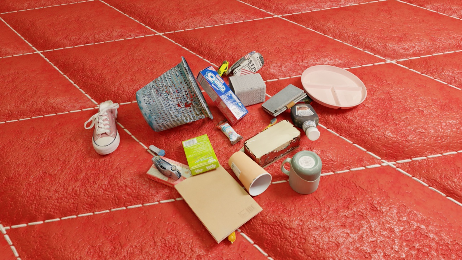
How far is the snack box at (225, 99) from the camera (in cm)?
111.0
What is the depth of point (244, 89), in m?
1.122
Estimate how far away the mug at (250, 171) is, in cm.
94.9
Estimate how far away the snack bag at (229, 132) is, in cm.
108.3
